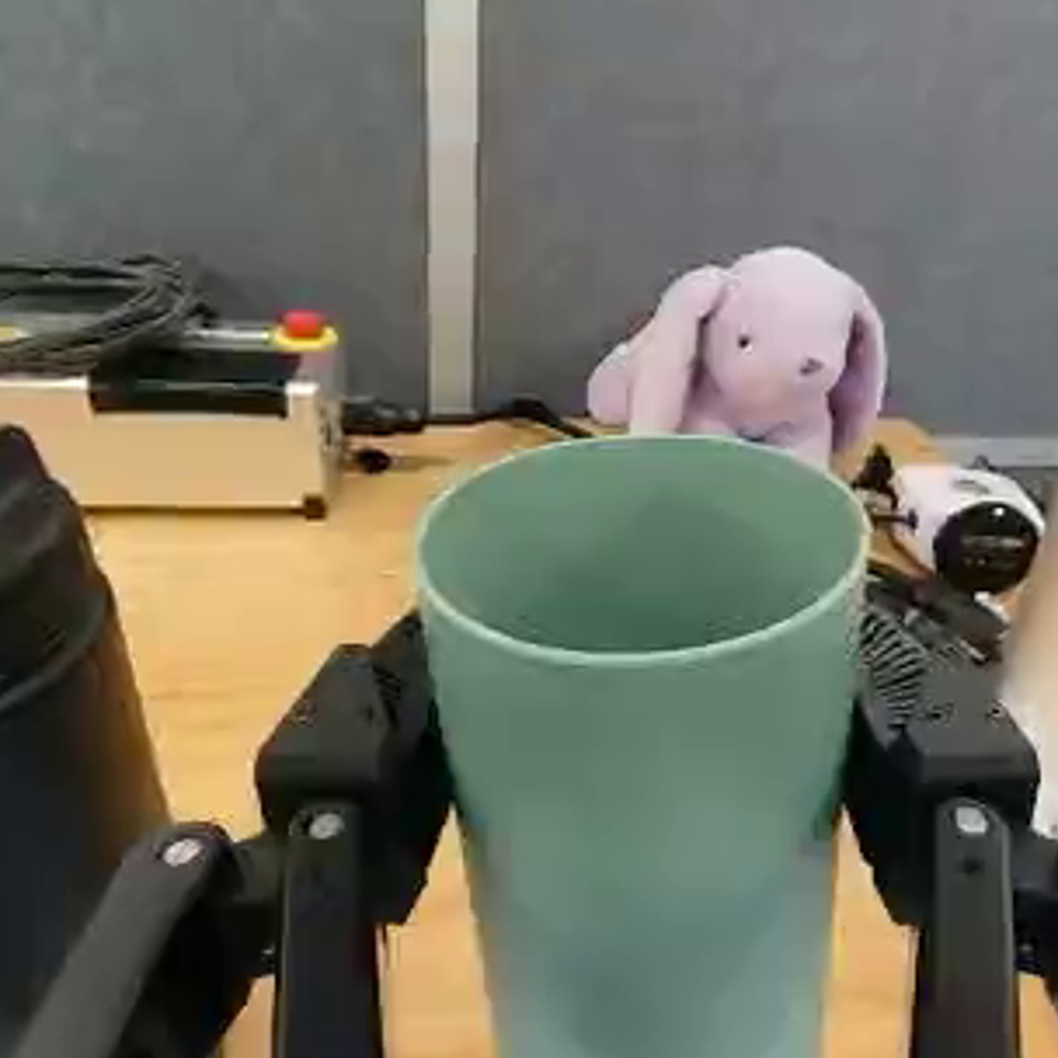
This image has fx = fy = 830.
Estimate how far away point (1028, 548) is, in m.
0.591
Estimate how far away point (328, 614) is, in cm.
51.7
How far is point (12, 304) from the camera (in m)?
0.624
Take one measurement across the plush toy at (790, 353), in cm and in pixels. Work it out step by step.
Actual size ≈ 19.8 cm
Opposite edges: (642, 328), (885, 370)
Size in the image = √((885 - 642)² + (370 - 328)²) = 247 px
